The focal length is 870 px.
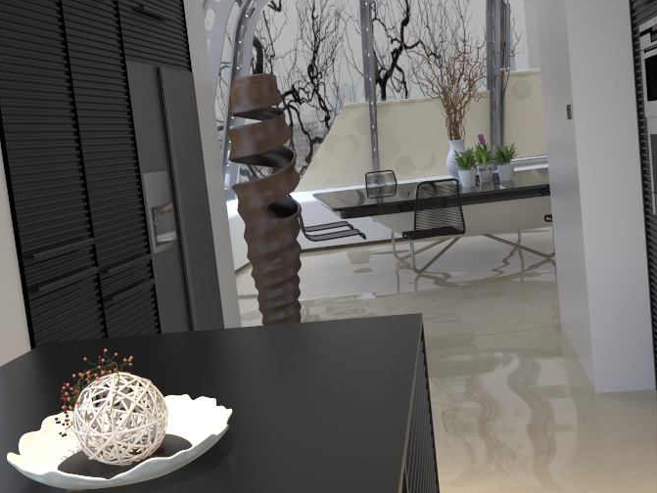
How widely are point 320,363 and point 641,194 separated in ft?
8.67

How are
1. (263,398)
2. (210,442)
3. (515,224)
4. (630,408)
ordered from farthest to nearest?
(515,224) > (630,408) > (263,398) > (210,442)

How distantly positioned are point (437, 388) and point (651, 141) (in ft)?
5.30

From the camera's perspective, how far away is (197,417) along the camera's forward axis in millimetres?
1445

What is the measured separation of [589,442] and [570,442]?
0.25 ft

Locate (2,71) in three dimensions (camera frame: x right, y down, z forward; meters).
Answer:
(-1.15, -0.62, 3.07)

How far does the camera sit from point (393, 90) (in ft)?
35.1

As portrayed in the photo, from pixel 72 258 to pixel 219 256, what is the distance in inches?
78.1

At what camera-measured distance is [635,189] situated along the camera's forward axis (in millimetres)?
3950

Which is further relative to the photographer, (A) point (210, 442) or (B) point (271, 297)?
(B) point (271, 297)

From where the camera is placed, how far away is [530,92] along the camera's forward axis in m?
10.8

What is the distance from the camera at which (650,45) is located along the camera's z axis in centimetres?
351

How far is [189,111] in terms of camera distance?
5.03m

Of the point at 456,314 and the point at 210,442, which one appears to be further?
the point at 456,314

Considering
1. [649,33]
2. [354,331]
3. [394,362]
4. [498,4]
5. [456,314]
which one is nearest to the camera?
[394,362]

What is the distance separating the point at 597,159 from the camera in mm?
3955

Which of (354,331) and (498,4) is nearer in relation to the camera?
(354,331)

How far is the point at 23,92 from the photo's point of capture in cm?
321

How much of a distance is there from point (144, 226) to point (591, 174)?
213cm

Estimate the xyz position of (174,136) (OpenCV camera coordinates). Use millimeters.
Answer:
(-842, -604, 4751)

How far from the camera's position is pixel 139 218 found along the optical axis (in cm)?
418

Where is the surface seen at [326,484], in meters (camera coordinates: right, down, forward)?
(0.00, 0.32, 1.15)

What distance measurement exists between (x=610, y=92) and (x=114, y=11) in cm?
233
